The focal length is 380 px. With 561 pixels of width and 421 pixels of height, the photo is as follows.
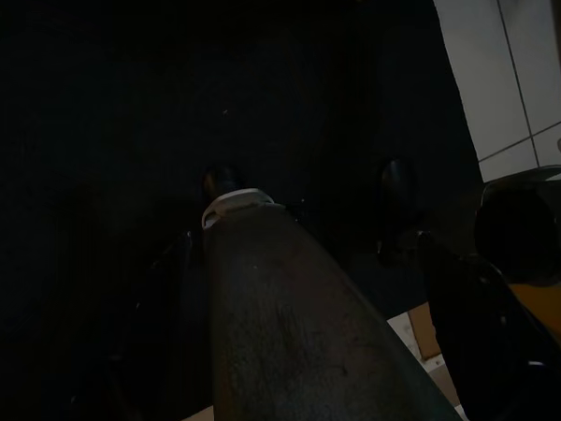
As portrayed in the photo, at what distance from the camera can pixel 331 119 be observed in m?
0.622

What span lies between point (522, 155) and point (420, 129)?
0.226 m

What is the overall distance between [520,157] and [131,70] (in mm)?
700

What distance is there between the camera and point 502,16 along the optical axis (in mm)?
682

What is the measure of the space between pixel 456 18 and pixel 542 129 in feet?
0.912

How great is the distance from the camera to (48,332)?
55.4cm

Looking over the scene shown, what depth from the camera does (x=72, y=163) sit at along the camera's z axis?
1.773 ft

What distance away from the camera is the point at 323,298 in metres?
0.130

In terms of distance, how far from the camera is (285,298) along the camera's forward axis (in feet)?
0.434

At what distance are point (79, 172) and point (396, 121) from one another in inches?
19.99

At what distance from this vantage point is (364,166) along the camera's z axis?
2.110 feet

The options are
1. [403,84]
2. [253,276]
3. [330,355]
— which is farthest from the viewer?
[403,84]

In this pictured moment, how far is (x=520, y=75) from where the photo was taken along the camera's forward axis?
70.4 centimetres

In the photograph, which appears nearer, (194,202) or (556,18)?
(194,202)

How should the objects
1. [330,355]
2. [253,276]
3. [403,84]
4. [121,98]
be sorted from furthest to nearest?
[403,84], [121,98], [253,276], [330,355]

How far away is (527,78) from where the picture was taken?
708mm

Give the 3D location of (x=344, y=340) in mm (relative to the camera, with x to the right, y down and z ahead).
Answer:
(19, 38, 113)

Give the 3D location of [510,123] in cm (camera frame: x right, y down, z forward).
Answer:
(43.0, -16.2, 70.6)

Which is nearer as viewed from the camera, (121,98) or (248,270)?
(248,270)

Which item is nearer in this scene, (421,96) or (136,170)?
(136,170)

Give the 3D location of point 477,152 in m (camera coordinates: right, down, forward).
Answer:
(0.361, -0.106, 0.693)

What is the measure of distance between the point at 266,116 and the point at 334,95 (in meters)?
0.118

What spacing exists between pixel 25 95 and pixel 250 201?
0.409 metres
